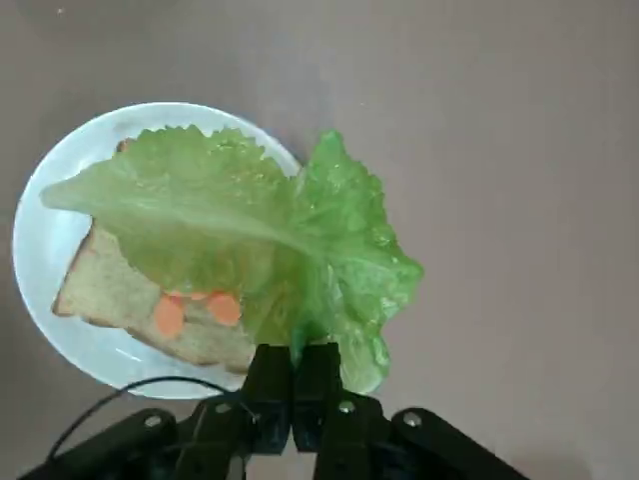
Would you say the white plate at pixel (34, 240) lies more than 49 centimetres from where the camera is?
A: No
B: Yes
A
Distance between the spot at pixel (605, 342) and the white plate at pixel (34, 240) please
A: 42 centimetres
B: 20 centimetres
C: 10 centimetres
A
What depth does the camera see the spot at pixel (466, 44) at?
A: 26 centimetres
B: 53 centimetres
A
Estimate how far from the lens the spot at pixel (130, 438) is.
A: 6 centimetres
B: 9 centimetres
B
